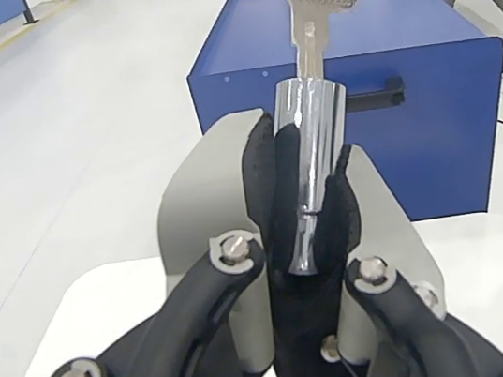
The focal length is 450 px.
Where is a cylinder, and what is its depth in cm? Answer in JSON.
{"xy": [313, 105], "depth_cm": 12.1}
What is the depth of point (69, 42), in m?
3.982
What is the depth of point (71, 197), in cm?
185.7
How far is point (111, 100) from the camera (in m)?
2.703
